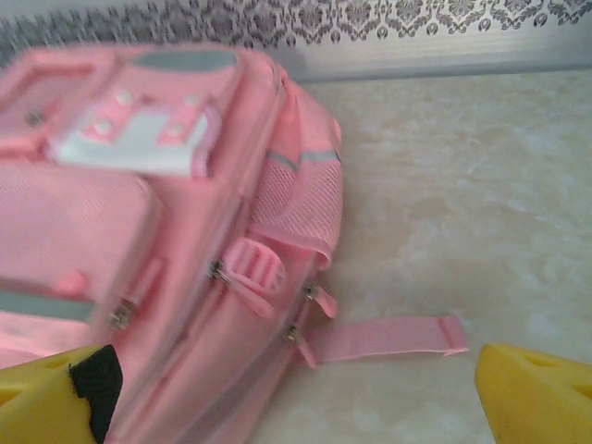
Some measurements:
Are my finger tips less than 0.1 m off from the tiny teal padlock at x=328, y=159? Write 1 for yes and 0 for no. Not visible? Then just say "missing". missing
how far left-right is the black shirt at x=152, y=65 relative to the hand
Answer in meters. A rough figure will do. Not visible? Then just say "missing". missing
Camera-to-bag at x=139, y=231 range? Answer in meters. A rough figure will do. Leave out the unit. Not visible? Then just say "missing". 0.20
